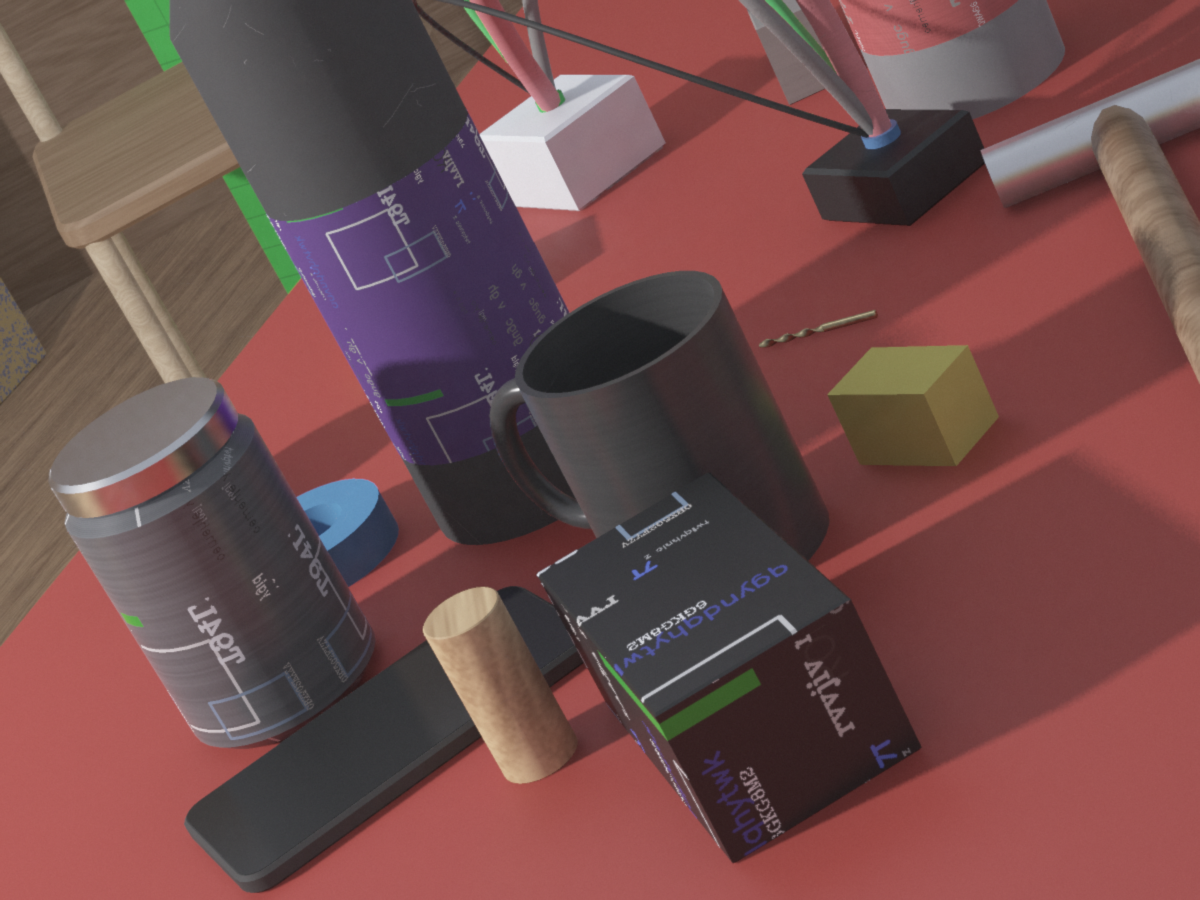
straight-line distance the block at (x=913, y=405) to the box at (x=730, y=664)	194 mm
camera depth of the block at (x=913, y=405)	951 mm
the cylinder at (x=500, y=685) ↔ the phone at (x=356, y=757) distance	92 mm
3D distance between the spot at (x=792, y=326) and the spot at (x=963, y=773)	355 mm
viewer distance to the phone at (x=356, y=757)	950 mm
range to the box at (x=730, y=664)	790 mm
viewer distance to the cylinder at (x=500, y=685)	883 mm
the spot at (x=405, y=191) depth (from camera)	999 mm
